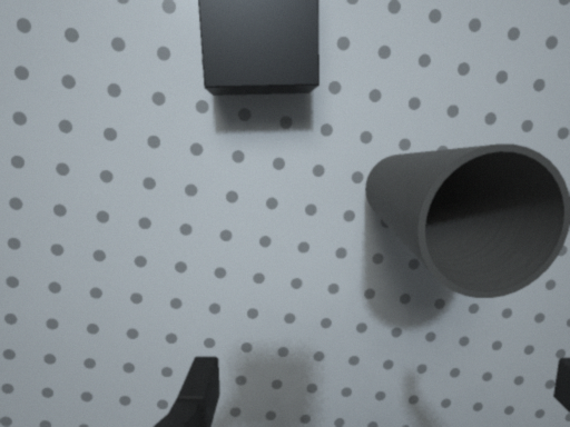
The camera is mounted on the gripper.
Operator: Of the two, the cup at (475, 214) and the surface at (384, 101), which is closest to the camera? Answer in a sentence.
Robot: Looking at the cup at (475, 214) and the surface at (384, 101), what sits nearer the lens is the cup at (475, 214).
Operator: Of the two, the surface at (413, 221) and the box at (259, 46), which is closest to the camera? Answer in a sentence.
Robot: Looking at the surface at (413, 221) and the box at (259, 46), what sits nearer the lens is the surface at (413, 221).
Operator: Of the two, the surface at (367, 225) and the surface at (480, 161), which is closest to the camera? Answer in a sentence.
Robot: Looking at the surface at (367, 225) and the surface at (480, 161), what sits nearer the lens is the surface at (480, 161).
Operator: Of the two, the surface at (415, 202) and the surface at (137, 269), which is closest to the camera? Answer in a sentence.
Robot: Looking at the surface at (415, 202) and the surface at (137, 269), what sits nearer the lens is the surface at (415, 202).
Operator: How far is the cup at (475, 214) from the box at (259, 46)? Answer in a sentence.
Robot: distance from the cup at (475, 214) to the box at (259, 46) is roughly 150 millimeters
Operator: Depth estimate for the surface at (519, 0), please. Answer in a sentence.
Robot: The surface at (519, 0) lies at roughly 247 millimeters from the camera.
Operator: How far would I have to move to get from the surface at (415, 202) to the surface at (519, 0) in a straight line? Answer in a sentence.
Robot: The estimated distance from the surface at (519, 0) to the surface at (415, 202) is 186 millimeters.
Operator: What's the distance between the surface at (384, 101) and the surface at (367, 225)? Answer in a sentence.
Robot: The real-world distance between the surface at (384, 101) and the surface at (367, 225) is approximately 85 millimeters.
